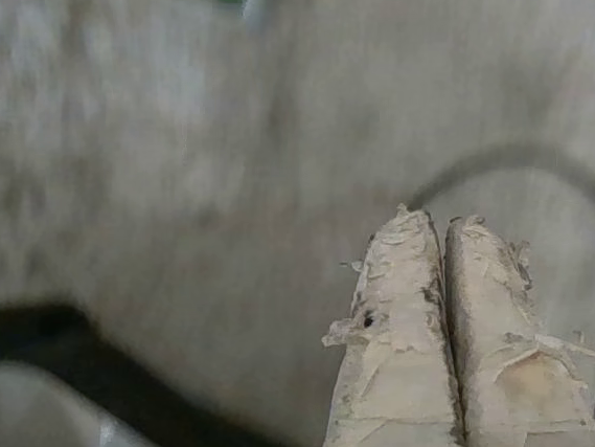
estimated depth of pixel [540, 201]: 559 mm
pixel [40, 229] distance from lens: 641 mm
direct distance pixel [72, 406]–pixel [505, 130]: 395 mm
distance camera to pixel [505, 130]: 561 mm
